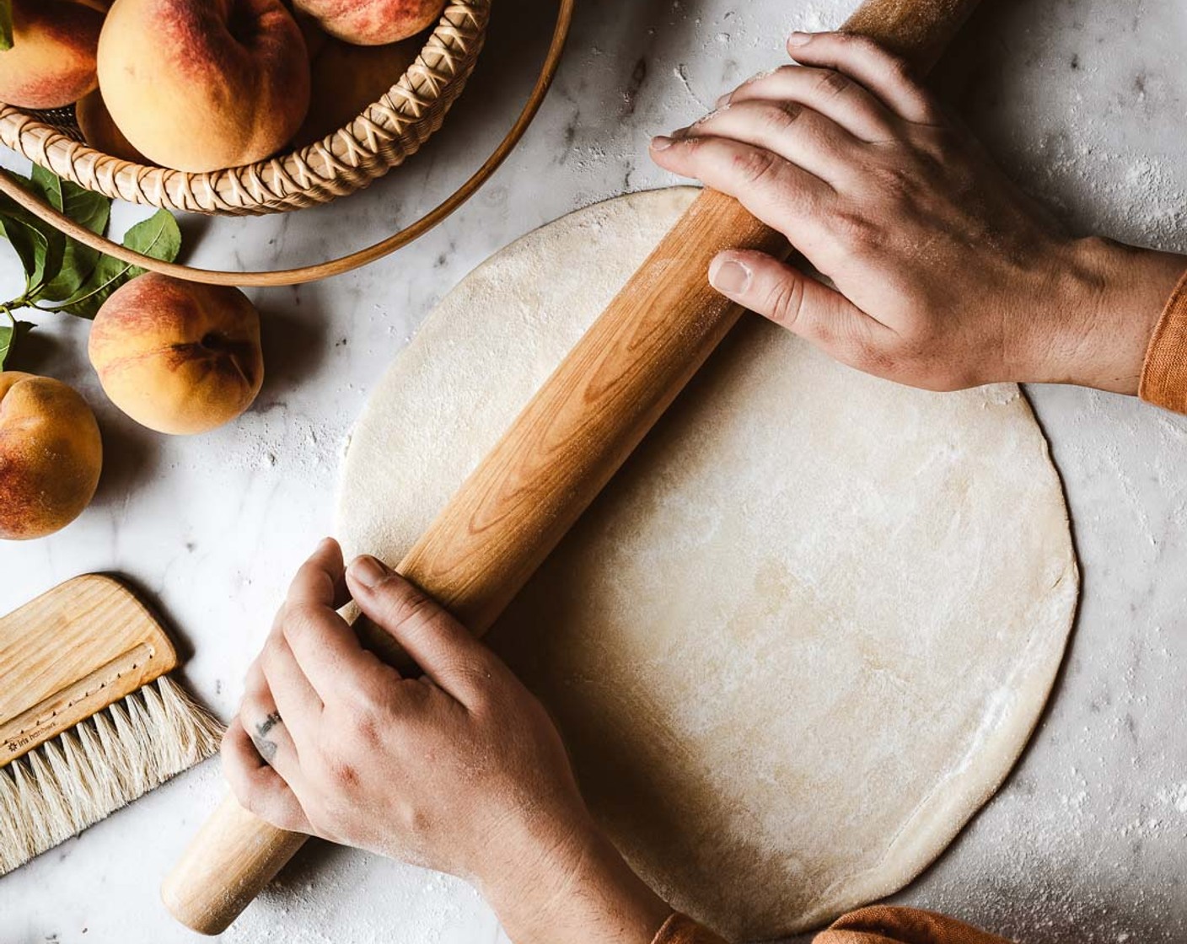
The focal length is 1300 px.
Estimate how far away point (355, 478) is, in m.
0.529
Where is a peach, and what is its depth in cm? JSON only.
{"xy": [178, 353], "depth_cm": 50.1}
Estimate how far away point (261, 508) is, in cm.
55.1
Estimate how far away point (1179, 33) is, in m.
0.528
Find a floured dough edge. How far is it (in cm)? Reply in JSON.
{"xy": [980, 758], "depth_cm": 51.3}
